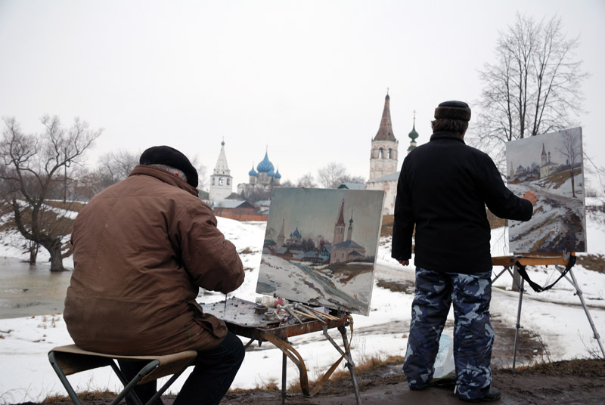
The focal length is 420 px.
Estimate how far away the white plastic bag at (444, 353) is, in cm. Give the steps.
Edges: (443, 332), (443, 377)
Actual size ~ 38.5 cm
Size in the image = 377 - 332 = 45 px
Depth = focal length * actual size / size in the image = 420 * 38.5 / 45 = 359.3 cm
